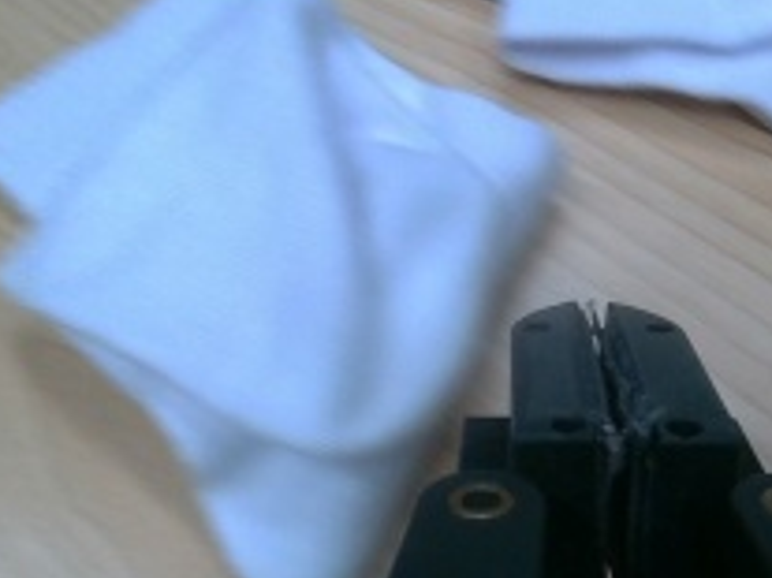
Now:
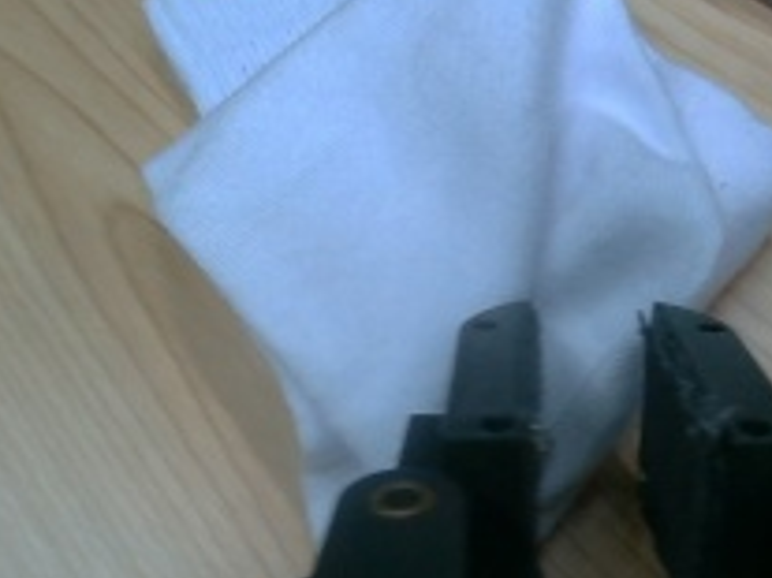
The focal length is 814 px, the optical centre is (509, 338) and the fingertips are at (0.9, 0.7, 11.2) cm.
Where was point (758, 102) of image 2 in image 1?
[400, 48]
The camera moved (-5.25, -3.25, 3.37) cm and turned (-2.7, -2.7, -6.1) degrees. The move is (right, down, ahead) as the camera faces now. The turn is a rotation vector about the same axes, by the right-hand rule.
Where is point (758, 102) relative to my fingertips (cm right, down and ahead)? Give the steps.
Match in image 1: (400, 48)
Lens distortion: small
Without the rotation = (400, 48) rotated by (2.7, 2.7, 6.1) degrees = (471, -3)
Parallax in x = 471 − 758 = -287 px
Pixels from centre = 471 − 509 = -38 px
Depth = (focal length × move right − pixels from centre × move ahead) ÷ parallax = (814 × (-5.25) − (-38) × 3.37) ÷ (-287) = (-4273.5 − (-128.06)) ÷ (-287) = -4145.44 ÷ (-287) = 14.4 cm
Right of the camera = (x − centre x) × depth ÷ focal length = (758 − 509) × 14.4 ÷ 814 = 4.4 cm
Down from the camera = (y − centre y) × depth ÷ focal length = (102 − 338) × 14.4 ÷ 814 = -4.2 cm
Offset = (right, down, depth) − fingertips = (4.4, -4.2, 14.4) − (0.9, 0.7, 11.2) = (3.5, -4.9, 3.2) cm
Between the fingers? no
